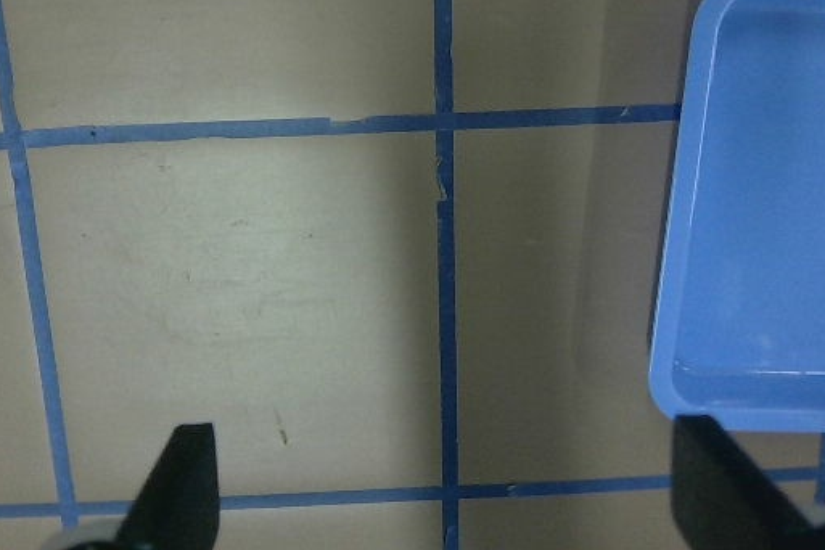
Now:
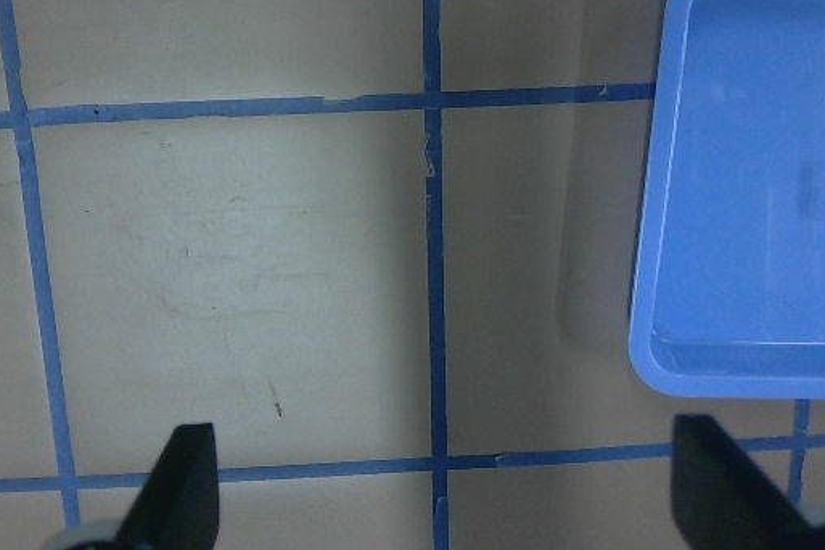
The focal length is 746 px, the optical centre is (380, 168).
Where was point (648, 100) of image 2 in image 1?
[673, 122]
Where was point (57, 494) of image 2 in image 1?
[57, 520]
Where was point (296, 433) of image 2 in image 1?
[302, 461]
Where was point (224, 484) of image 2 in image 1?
[226, 509]
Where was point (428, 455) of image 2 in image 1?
[438, 484]
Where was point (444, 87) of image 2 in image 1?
[457, 108]
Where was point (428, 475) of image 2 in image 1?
[438, 504]
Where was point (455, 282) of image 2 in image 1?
[467, 309]
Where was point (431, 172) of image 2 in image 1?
[443, 196]
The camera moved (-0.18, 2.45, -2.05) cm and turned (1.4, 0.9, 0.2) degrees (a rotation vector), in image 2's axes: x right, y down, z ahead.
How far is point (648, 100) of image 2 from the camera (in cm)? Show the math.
In image 1: (673, 122)
Lens distortion: small
With the camera's turn undone = (673, 122) rotated by (-1.4, -0.9, -0.2) degrees = (659, 140)
Shift in y = 140 − 100 = 40 px
Pixels from centre = 140 − 168 = -28 px
Depth = (focal length × move down − pixels from centre × move ahead) ÷ shift = (746 × 2.45 − (-28) × (-2.05)) ÷ 40 = (1827.7 − 57.4) ÷ 40 = 1770.3 ÷ 40 = 44.3 cm
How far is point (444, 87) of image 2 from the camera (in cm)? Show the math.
In image 1: (457, 108)
Lens distortion: small
With the camera's turn undone = (457, 108) rotated by (-1.4, -0.9, -0.2) degrees = (445, 126)
Shift in y = 126 − 87 = 39 px
Pixels from centre = 126 − 168 = -42 px
Depth = (focal length × move down − pixels from centre × move ahead) ÷ shift = (746 × 2.45 − (-42) × (-2.05)) ÷ 39 = (1827.7 − 86.1) ÷ 39 = 1741.6 ÷ 39 = 44.7 cm
